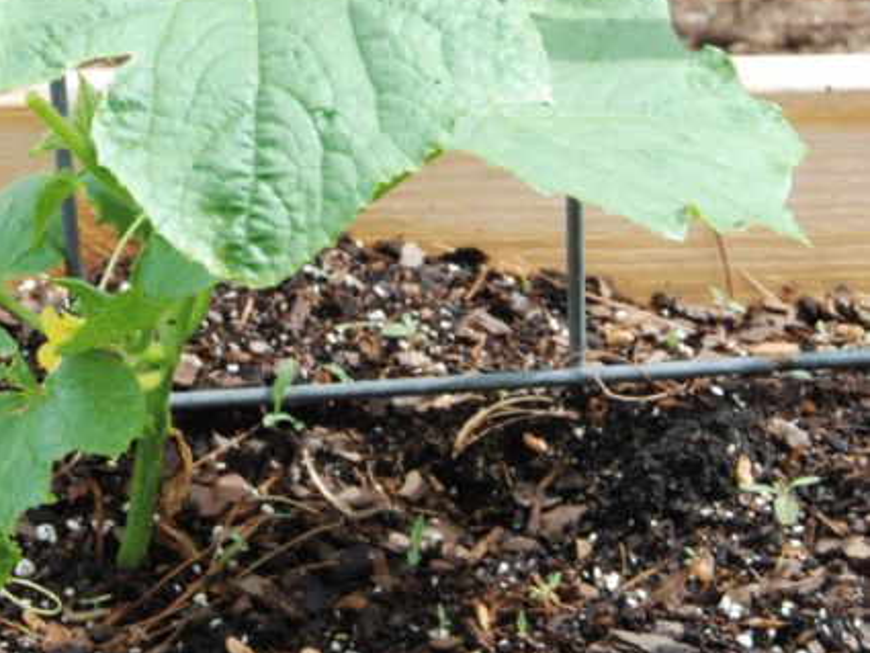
Would you say the large green leaf at pixel [277, 39] or pixel [627, 252] is farther from the camera? Answer: pixel [627, 252]
which of pixel [299, 166] and the plant stem at pixel [146, 477] does the camera see from farther away Answer: the plant stem at pixel [146, 477]
What is the depth value of pixel [197, 463]? Answer: around 47.2in
Let me know the depth of pixel [731, 117]. Answer: around 42.4in
